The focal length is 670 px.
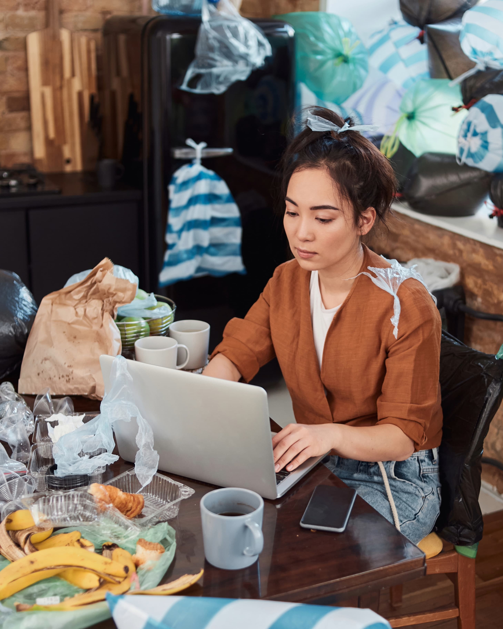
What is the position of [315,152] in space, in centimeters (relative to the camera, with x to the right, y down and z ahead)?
(13, -32, 134)

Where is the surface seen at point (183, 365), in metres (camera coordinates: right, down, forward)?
(-0.14, 0.11, 1.41)

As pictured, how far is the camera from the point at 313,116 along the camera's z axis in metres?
1.33

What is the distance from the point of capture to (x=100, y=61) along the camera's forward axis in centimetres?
310

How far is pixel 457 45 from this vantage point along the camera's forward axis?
7.83 feet

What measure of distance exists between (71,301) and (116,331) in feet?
0.38

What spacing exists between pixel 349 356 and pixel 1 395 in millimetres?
702

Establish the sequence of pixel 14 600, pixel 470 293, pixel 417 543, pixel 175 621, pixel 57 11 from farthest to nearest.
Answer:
pixel 57 11, pixel 470 293, pixel 417 543, pixel 14 600, pixel 175 621

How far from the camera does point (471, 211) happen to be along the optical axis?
247 cm

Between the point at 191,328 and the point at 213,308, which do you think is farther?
the point at 213,308

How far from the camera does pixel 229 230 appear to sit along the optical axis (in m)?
2.83

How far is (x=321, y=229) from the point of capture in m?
1.32

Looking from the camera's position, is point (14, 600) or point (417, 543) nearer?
point (14, 600)

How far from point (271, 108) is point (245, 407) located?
2076 millimetres

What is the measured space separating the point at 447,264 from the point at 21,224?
5.36ft

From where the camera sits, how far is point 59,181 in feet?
9.58

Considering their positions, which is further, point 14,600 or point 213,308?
point 213,308

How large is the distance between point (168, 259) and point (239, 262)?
32 cm

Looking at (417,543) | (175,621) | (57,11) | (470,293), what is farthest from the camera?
(57,11)

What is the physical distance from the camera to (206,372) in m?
1.45

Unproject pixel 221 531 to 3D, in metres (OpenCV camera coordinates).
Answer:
(-0.04, 0.27, 0.84)

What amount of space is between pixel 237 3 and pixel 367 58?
0.58m

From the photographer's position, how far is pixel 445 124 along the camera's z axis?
2.39 m
